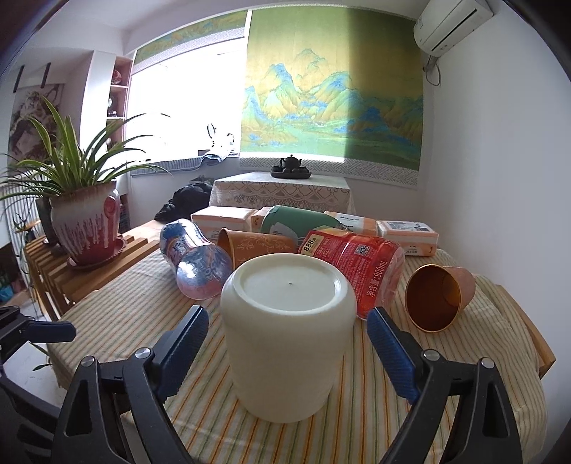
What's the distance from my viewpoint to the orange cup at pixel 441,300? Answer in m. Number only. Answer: 0.230
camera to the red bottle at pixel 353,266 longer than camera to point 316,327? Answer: Yes.
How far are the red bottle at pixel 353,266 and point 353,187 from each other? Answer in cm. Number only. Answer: 159.0
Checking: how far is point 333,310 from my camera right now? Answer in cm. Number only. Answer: 9.0
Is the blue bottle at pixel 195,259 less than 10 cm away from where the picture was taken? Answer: No.
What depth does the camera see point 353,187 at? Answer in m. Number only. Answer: 1.626
